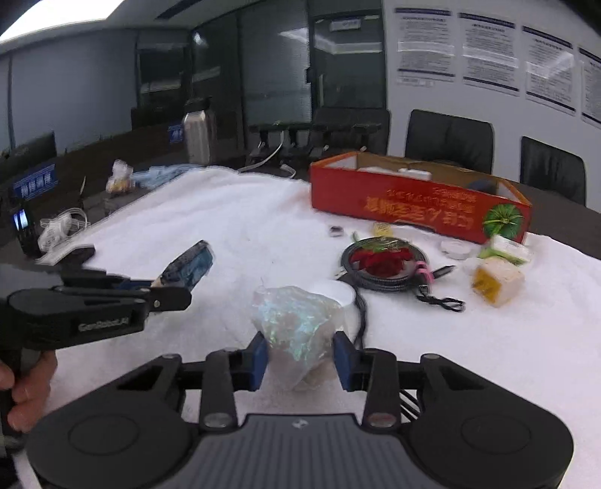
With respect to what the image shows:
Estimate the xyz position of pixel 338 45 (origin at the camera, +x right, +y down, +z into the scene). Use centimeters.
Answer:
(40.5, -251.4, 234.1)

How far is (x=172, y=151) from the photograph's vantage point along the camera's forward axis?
5.727 ft

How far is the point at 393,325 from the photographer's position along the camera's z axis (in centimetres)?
21.6

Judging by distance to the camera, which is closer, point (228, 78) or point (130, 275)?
point (130, 275)

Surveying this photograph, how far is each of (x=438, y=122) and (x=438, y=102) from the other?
4.859 ft

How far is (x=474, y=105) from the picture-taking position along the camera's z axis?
196.5 cm

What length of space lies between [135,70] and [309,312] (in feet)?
14.718

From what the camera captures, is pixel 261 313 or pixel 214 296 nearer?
pixel 261 313

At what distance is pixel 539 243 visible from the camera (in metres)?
0.325

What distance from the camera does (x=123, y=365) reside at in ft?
0.596

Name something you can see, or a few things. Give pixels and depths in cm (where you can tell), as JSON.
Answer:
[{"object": "white cloth", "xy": [233, 226], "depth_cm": 39.1}, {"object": "coiled black cable", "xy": [383, 263]}, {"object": "white lid", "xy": [456, 248], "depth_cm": 30.5}, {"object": "blue wrapper", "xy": [192, 263], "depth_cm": 20.9}, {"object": "open red cardboard box", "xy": [413, 203], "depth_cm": 34.7}, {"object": "white cup", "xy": [334, 292]}]

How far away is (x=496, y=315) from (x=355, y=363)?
0.202 m

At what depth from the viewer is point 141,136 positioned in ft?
4.938

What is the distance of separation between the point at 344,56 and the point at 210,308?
3277mm

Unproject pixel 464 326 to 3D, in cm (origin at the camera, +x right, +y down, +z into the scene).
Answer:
(13.9, 4.7, 20.7)

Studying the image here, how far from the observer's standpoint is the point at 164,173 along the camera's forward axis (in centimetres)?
74.0

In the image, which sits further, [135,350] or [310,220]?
[310,220]

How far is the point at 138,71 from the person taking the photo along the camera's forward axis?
268.9cm
